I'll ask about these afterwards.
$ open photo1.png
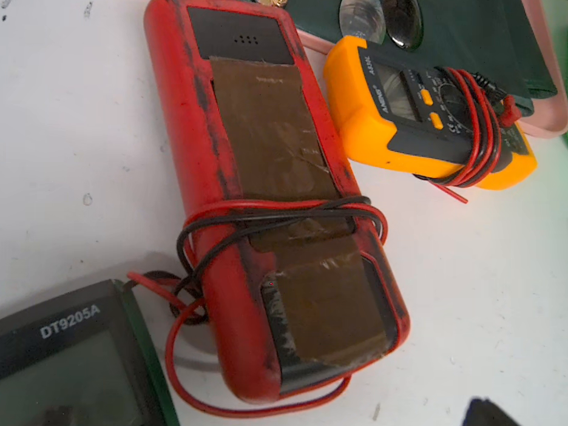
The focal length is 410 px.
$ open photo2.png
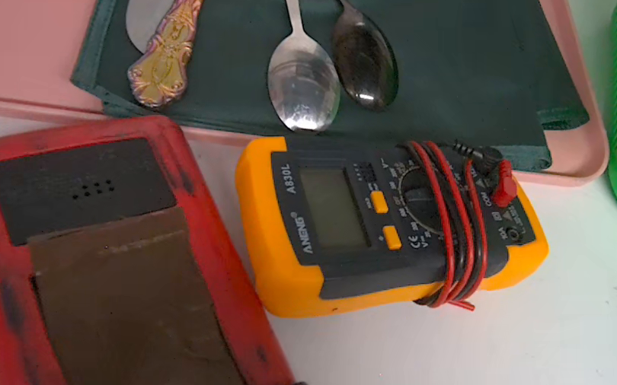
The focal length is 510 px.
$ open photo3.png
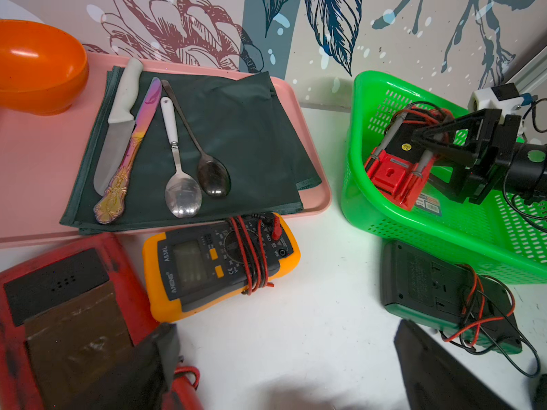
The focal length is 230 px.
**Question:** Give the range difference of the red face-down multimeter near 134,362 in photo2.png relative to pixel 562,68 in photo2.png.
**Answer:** -6.2 inches

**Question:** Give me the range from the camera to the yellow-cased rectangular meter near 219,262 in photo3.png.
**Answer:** 8.3 inches

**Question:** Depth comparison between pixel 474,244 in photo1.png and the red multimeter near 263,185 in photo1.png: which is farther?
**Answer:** Pixel 474,244 in photo1.png

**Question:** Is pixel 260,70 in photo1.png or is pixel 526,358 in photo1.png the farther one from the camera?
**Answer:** Pixel 526,358 in photo1.png

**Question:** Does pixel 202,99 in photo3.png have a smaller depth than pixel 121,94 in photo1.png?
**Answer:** No

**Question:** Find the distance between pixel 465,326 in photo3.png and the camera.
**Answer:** 9.7 inches

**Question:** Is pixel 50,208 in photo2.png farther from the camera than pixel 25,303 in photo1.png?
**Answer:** Yes

